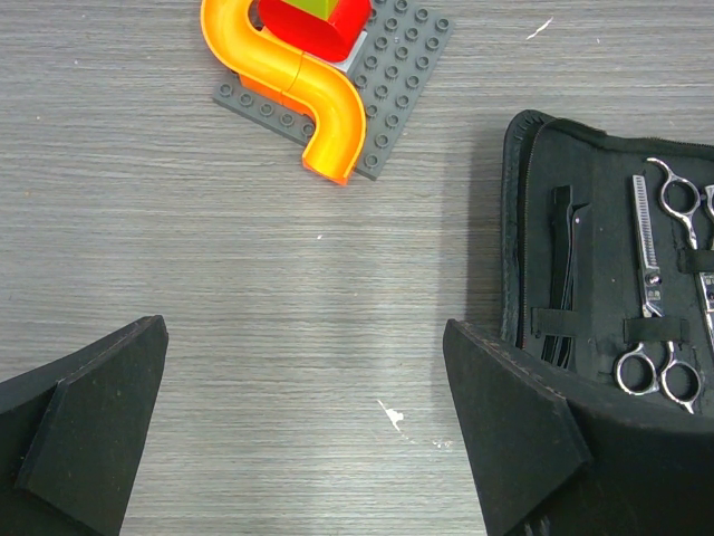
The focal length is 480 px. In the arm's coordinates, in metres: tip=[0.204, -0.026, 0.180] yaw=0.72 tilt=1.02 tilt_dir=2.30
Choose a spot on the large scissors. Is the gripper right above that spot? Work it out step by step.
Large scissors: pixel (711, 295)
Going straight down, the gripper lands at: (309, 336)
Gap right in the image ≈ 0.261 m
Gap up in the image ≈ 0.026 m
Image right, in the arm's axes = (cos(yaw), sin(yaw)) = (cos(0.72), sin(0.72)) = (0.752, 0.659)
Image up, in the arm's axes = (-sin(yaw), cos(yaw)) = (-0.659, 0.752)
Move = gap right · image right + gap up · image up = 0.261 · (0.752, 0.659) + 0.026 · (-0.659, 0.752) = (0.179, 0.192) m
New position = tip + move = (0.204, -0.026) + (0.179, 0.192) = (0.383, 0.166) m
Distance to move = √(0.179² + 0.192²) = 0.262 m
Lined up (within 0.02 m)? 0.262 ≥ 0.02, so no
